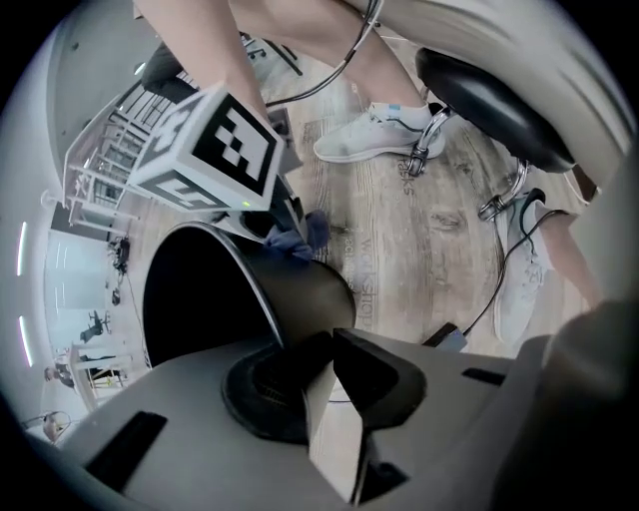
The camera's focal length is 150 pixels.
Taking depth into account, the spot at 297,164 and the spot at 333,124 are 0.386 m apart.
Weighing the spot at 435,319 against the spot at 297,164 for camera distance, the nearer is the spot at 297,164.
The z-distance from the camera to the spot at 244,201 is 0.088 m.
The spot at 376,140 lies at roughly 0.270 m from the camera.
